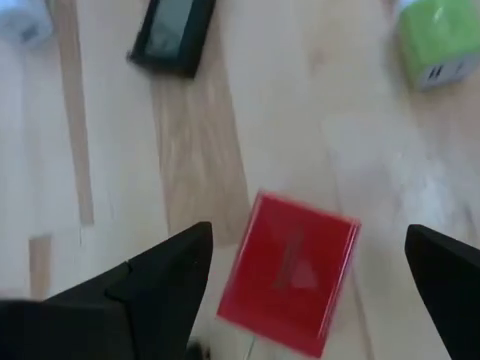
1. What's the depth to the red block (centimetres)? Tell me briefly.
Around 12.6 centimetres.
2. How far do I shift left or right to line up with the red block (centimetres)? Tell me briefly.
It's 0.8 centimetres to the left.
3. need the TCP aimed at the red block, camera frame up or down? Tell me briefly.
The gripper should go down.
